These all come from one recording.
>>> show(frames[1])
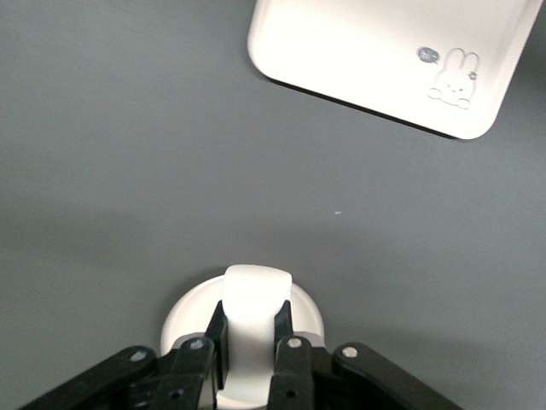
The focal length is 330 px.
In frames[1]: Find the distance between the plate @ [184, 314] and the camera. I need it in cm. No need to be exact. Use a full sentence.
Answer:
Seen from the camera, the plate @ [184, 314] lies at a depth of 41 cm.
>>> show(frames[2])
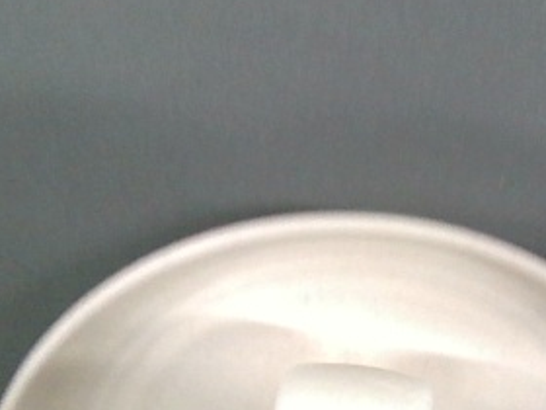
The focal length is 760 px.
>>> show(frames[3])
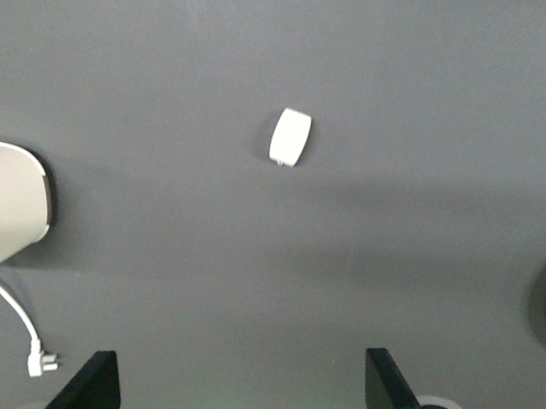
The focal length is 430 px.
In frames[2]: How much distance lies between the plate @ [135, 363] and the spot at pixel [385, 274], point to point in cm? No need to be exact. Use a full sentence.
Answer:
The vector from the plate @ [135, 363] to the spot at pixel [385, 274] has a length of 7 cm.
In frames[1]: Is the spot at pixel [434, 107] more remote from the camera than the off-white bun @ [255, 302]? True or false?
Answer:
True.
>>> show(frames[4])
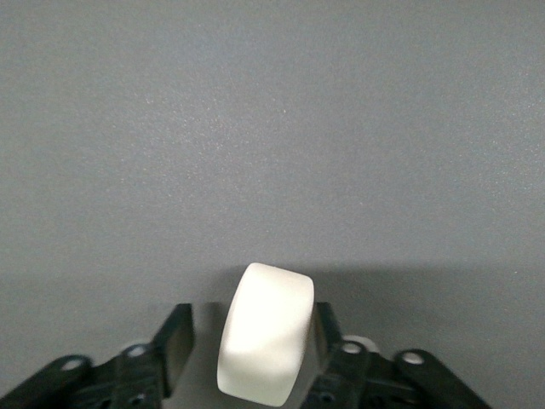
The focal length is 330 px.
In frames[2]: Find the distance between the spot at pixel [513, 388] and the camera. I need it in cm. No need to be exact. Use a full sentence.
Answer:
Looking through the camera, the spot at pixel [513, 388] is about 20 cm away.
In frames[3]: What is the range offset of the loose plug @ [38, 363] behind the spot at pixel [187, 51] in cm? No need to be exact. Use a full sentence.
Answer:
Compared with the spot at pixel [187, 51], the loose plug @ [38, 363] is farther from the lens by 14 cm.
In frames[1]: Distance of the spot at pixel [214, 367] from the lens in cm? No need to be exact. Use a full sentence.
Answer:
Looking through the camera, the spot at pixel [214, 367] is about 12 cm away.
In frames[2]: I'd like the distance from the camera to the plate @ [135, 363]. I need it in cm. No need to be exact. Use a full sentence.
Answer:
The plate @ [135, 363] has a depth from the camera of 21 cm.
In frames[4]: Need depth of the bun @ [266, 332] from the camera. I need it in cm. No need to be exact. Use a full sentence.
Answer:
The picture puts the bun @ [266, 332] at a depth of 13 cm.
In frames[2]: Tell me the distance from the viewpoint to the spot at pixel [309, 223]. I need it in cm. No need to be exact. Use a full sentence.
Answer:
The depth of the spot at pixel [309, 223] is 18 cm.
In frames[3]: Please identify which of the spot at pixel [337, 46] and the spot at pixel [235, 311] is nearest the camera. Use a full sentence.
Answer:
Comparing the spot at pixel [337, 46] with the spot at pixel [235, 311], the nearer to the camera is the spot at pixel [337, 46].
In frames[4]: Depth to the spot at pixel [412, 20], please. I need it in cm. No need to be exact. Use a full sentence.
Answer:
The estimated depth of the spot at pixel [412, 20] from the camera is 18 cm.
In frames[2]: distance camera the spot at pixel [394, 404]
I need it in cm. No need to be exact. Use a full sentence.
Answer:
The picture puts the spot at pixel [394, 404] at a depth of 15 cm.
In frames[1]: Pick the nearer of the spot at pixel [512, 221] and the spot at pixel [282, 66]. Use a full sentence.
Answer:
Looking at the spot at pixel [512, 221] and the spot at pixel [282, 66], what sits nearer the lens is the spot at pixel [282, 66].
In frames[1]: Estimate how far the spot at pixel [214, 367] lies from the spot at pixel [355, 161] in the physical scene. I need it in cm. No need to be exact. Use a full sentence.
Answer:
Going straight from the spot at pixel [355, 161] to the spot at pixel [214, 367] covers 33 cm.
